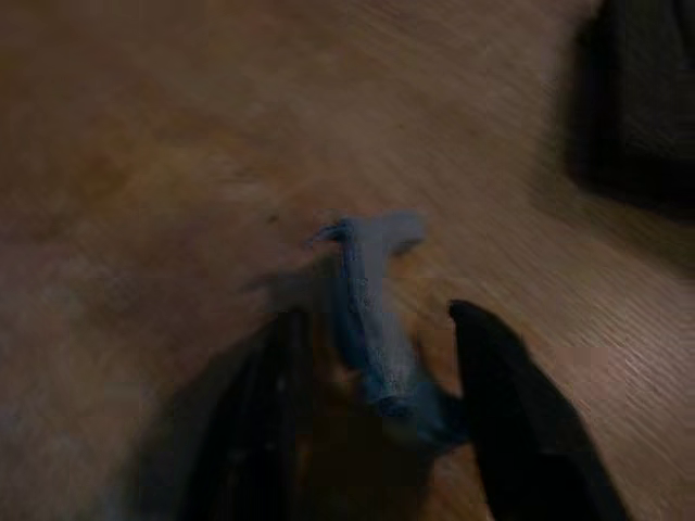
Question: Give an estimate of the distance between the point at (164,214) and the point at (218,167).
A: 7.9 centimeters
B: 2.4 centimeters
C: 4.4 centimeters
Answer: B: 2.4 centimeters

Question: Give an estimate of the distance between the point at (350,210) and the point at (163,299).
A: 6.4 centimeters
B: 9.2 centimeters
C: 4.5 centimeters
Answer: A: 6.4 centimeters

Question: Give an estimate of the distance between the point at (407,308) and the point at (272,93).
A: 5.6 centimeters
B: 9.7 centimeters
C: 16.8 centimeters
Answer: B: 9.7 centimeters

Question: As seen in the photo, which lies farther from the camera: the point at (218,167) or the point at (163,299)?
A: the point at (218,167)
B: the point at (163,299)
Answer: A: the point at (218,167)

Question: What's the depth to the point at (186,331)?
A: 7.4 centimeters
B: 12.6 centimeters
C: 21.4 centimeters
Answer: B: 12.6 centimeters

